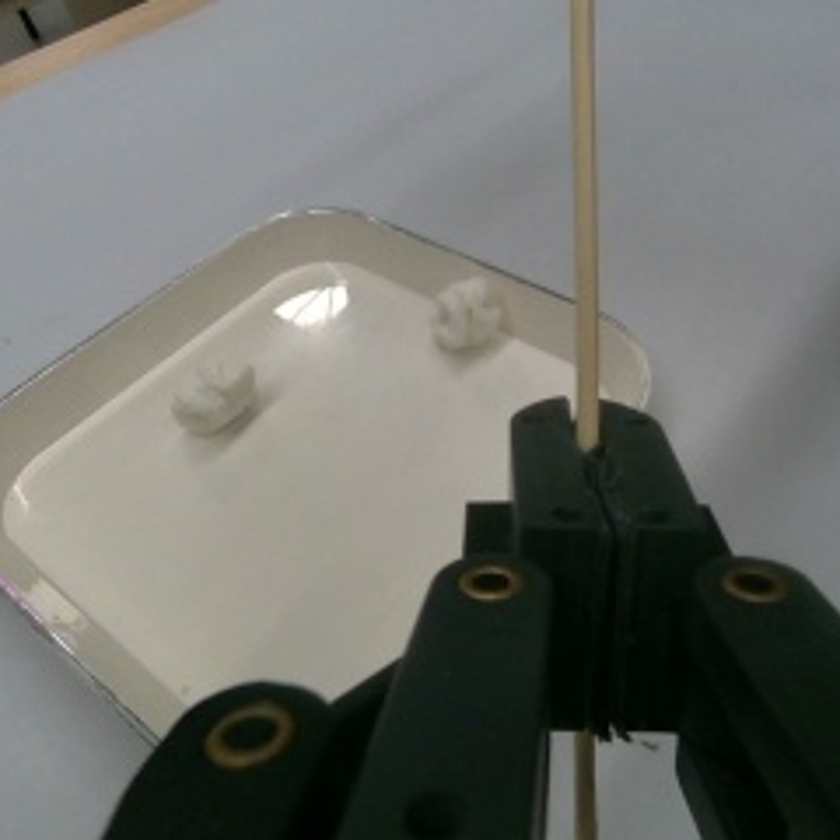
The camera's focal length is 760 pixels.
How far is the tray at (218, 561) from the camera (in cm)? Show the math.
Real size: about 14.9 cm
Opposite edges: (69, 652), (463, 259)
Size in pixels = sqrt((463 - 69)^2 + (652 - 259)^2) = 556 px
Depth = focal length * real size / size in pixels = 760 * 14.9 / 556 = 20.4 cm
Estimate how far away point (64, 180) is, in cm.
31.9
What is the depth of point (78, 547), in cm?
19.5
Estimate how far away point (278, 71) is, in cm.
37.3
